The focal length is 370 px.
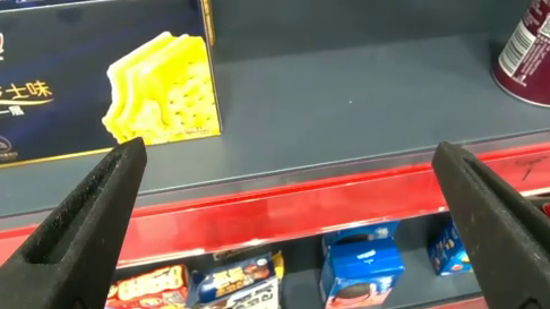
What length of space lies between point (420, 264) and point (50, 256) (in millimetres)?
654

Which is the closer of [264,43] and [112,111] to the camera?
[112,111]

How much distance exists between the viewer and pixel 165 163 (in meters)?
0.25

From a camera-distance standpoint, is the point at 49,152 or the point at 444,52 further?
the point at 444,52

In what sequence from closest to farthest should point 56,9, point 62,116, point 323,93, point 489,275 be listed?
point 489,275 → point 56,9 → point 62,116 → point 323,93

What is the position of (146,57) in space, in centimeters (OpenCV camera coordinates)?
(-7.2, -5.4, 20.7)

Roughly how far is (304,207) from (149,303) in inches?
15.27

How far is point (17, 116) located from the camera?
21.6cm

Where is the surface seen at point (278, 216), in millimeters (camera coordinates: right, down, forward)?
(3, 42, 252)

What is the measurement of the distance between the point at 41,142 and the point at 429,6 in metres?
0.36

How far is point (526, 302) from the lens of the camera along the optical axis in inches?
3.09

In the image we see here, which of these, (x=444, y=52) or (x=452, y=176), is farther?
(x=444, y=52)

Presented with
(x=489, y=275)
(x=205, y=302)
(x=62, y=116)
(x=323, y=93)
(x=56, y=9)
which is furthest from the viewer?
(x=205, y=302)

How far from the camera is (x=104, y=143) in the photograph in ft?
0.81

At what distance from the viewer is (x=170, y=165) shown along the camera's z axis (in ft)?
0.81

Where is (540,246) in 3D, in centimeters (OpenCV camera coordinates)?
(5.9, 2.0, 8.3)

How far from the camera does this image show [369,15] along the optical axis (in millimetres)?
365

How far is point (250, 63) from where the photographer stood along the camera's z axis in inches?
12.47

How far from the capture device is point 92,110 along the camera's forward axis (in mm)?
225

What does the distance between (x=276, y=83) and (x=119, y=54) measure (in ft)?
0.43

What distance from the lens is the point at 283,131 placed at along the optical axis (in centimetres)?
26.7

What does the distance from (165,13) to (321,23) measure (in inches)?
7.84

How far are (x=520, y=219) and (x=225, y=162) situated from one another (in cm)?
18.3
